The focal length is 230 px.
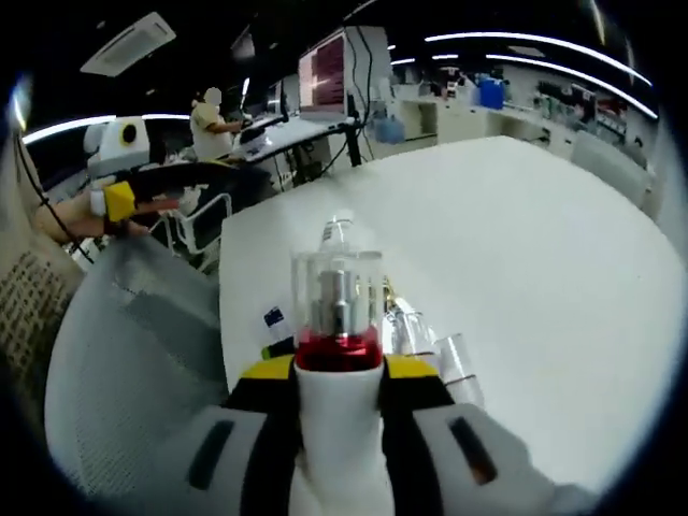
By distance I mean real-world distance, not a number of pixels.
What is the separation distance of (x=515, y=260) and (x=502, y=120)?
9.020ft

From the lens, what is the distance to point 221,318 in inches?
10.12

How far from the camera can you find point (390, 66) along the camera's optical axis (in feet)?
10.359

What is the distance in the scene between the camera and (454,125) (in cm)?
212.3

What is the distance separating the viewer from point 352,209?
39.5 centimetres

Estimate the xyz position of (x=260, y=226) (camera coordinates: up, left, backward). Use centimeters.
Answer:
(6.0, 15.8, -41.9)

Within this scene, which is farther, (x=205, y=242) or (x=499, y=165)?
(x=205, y=242)

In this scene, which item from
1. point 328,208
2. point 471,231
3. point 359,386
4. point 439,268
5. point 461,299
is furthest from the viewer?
point 328,208

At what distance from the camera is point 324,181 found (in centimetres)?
52.8

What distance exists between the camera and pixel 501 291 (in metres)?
0.205

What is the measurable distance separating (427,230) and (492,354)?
0.655 ft

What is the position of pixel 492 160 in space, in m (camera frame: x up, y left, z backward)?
(0.273, -0.428, -0.490)

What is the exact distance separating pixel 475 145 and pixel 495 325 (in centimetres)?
70.1

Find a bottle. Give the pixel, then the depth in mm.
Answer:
(338, 296), 86 mm

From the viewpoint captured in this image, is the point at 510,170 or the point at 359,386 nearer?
the point at 359,386

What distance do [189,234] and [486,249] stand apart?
55.54 inches

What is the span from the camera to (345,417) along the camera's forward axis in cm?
7.7

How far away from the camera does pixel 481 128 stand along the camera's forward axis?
1.791 metres
